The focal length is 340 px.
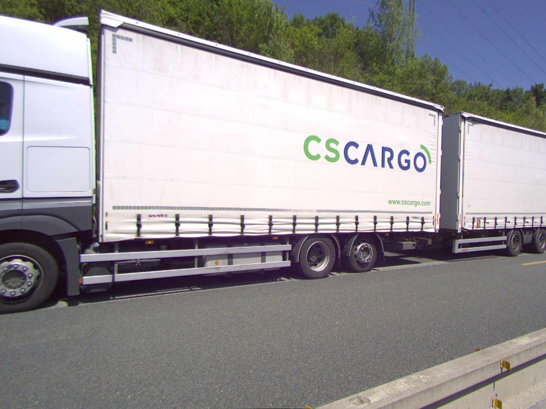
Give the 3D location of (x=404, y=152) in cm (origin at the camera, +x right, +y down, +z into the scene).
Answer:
(316, -120, 795)

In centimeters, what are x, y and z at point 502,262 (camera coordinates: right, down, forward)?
(610, 148, 875)

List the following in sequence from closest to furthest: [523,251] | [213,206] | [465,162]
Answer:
[213,206]
[465,162]
[523,251]

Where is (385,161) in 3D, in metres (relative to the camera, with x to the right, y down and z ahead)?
(2.59, -0.94, 7.63)

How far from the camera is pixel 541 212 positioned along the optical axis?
454 inches

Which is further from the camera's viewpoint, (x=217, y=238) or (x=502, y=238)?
(x=502, y=238)

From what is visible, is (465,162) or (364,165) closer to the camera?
(364,165)

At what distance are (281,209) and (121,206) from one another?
2855 millimetres

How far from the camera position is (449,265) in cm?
830

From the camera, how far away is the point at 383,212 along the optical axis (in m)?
7.67

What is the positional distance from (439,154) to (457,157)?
84 cm

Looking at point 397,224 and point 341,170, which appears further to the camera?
point 397,224

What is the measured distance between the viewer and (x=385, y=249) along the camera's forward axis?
312 inches

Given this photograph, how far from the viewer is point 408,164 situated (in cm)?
802

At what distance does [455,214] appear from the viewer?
8994 millimetres

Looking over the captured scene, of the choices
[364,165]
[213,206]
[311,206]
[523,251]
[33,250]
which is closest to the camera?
[33,250]

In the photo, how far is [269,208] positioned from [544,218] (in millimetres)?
11040

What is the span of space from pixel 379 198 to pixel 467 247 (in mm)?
6422

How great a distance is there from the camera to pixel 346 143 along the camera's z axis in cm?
700

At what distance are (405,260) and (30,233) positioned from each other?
8.05 meters

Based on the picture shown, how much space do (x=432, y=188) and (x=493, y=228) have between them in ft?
12.4

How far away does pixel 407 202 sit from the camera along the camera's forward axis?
805 centimetres

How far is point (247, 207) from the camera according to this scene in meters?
5.98
